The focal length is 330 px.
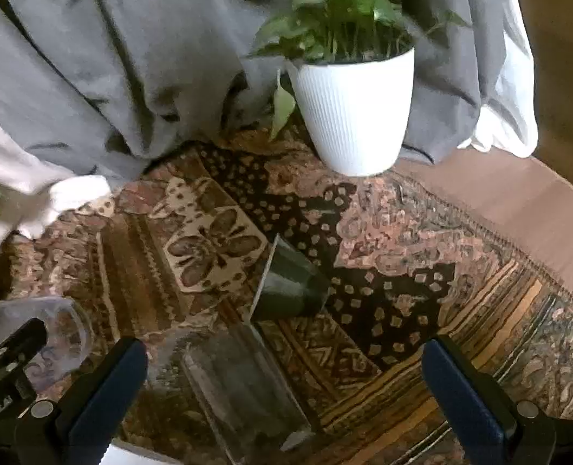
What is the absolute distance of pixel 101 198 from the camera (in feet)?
1.361

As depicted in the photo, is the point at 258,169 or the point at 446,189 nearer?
the point at 446,189

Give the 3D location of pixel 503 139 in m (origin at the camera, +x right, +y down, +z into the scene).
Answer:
(0.303, -0.132, 0.383)

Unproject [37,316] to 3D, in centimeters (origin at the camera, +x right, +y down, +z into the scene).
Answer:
(-17.2, 5.7, 17.8)

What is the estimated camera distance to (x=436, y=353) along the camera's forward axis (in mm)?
94

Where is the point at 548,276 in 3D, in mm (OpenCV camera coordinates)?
(253, 40, 247)

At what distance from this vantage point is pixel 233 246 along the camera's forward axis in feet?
1.159

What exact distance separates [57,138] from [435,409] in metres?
0.539

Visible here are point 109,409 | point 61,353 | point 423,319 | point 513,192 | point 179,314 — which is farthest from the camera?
point 513,192

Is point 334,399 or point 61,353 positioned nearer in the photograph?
point 61,353

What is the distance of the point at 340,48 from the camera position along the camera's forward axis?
290mm

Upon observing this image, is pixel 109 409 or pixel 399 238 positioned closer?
pixel 109 409

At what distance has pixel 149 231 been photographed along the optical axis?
39.7 cm

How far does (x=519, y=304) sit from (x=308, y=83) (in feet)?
0.933

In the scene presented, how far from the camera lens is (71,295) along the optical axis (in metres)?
0.346

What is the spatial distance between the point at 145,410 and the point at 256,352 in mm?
126

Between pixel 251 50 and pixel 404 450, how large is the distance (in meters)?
0.471

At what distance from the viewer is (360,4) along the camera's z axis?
22.7cm

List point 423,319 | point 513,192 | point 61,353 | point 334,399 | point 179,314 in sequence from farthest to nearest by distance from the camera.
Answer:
point 513,192, point 179,314, point 423,319, point 334,399, point 61,353

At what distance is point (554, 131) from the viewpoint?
319mm

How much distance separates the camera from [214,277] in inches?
12.89

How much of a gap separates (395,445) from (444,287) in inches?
5.61

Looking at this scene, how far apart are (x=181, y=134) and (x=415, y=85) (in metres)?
0.314
